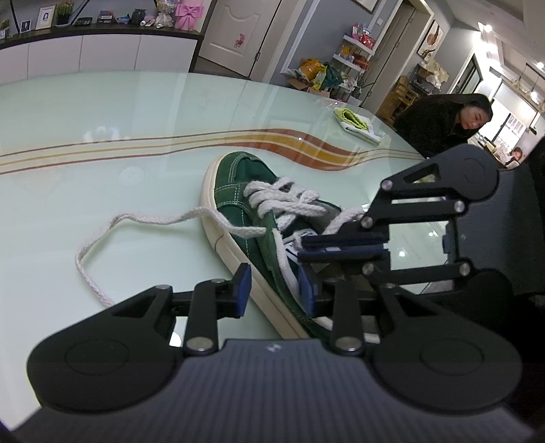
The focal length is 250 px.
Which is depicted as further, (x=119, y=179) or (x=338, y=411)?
(x=119, y=179)

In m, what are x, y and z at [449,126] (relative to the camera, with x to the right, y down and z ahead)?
(0.962, -0.478, 1.095)

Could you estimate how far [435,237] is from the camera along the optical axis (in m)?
0.431

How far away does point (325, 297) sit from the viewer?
0.097m

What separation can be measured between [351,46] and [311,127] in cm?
240.2

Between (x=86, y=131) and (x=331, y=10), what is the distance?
2567mm

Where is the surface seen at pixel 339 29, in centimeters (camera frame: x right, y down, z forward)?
(67.1, -190.6, 205.8)

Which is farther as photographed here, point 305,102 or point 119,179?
point 305,102

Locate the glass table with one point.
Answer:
[102, 119]

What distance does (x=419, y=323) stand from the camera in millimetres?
62

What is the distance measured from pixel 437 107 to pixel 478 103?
10.08 inches

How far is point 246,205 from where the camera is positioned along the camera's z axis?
0.224 meters

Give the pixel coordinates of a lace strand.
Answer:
[343, 218]

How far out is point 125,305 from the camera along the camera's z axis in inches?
2.89

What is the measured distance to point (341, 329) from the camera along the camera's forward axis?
6.8cm

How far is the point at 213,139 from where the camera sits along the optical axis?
0.356m

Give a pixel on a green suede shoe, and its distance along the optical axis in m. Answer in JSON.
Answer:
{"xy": [238, 190], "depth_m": 0.229}

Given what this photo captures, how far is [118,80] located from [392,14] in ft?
10.712

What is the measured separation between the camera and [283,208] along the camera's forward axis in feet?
0.679
